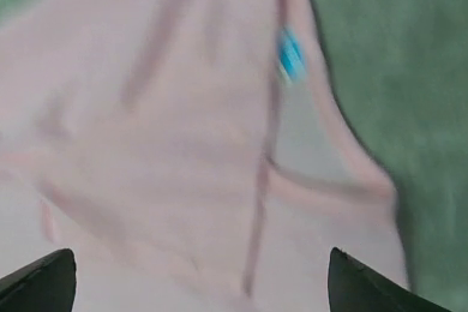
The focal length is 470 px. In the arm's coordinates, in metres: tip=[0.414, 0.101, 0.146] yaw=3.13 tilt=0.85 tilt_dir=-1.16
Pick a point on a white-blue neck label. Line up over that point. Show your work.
White-blue neck label: pixel (288, 54)
Going straight down, the gripper lands at: (307, 211)
Gap right in the image: about -0.012 m
Gap up in the image: about 0.087 m
Image right, in the arm's axes = (cos(yaw), sin(yaw)) = (cos(3.13), sin(3.13)) = (-1.000, 0.012)
Image up, in the arm's axes = (-sin(yaw), cos(yaw)) = (-0.012, -1.000)
Move = gap right * image right + gap up * image up = -0.012 * (-1.000, 0.012) + 0.087 * (-0.012, -1.000) = (0.011, -0.087) m
New position = tip + move = (0.414, 0.101) + (0.011, -0.087) = (0.425, 0.014) m
Distance to move = sqrt(0.011^2 + (-0.087)^2) = 0.088 m
Already lined up (within 0.02 m)? 0.088 >= 0.02, so no
